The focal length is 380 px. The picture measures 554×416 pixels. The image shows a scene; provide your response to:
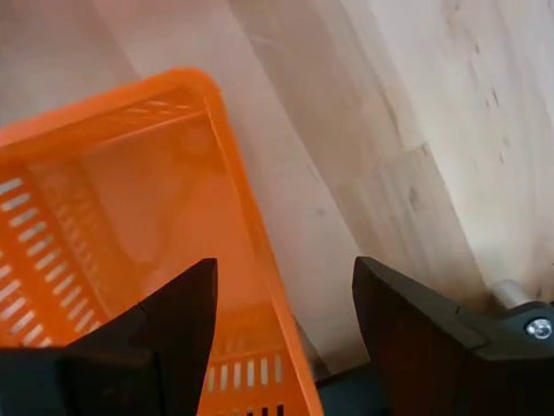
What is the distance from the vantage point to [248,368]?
0.614ft

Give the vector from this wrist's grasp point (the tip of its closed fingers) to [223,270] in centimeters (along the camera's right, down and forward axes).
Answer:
(-2.8, 1.1, 7.0)

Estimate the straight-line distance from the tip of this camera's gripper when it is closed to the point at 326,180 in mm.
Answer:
66

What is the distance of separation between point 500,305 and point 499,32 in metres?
0.122

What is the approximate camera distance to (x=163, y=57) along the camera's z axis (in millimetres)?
143

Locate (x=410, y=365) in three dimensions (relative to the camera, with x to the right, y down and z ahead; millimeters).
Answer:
(26, 31, 76)

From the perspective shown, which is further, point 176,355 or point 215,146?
point 215,146

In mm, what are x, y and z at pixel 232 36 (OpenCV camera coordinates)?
(-17, -65, 141)

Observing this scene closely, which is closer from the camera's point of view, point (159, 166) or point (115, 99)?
point (115, 99)

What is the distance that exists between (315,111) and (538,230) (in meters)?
0.116

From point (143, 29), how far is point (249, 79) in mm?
44

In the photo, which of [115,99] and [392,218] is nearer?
[115,99]

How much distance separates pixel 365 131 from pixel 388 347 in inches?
3.77

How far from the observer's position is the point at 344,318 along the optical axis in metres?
0.193

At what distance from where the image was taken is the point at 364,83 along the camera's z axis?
0.149 metres

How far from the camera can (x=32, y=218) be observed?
15.0cm

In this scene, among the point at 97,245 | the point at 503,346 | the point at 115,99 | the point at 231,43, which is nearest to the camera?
the point at 503,346

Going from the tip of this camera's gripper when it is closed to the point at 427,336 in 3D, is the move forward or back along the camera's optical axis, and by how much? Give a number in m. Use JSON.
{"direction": "back", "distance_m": 0.040}

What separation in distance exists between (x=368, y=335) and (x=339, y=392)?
109 mm

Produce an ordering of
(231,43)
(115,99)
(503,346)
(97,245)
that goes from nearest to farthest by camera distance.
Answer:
(503,346)
(115,99)
(231,43)
(97,245)

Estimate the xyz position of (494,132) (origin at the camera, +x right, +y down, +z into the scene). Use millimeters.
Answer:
(88, -31, 159)

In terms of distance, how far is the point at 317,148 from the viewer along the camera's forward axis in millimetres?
159

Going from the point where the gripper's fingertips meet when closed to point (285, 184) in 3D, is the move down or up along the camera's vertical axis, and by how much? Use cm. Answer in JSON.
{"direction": "up", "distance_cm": 2.9}

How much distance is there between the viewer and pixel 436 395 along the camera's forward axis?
0.068 metres

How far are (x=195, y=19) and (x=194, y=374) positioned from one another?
12.3 centimetres

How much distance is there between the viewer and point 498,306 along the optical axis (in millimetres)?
189

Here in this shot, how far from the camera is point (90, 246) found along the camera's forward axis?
6.72 inches
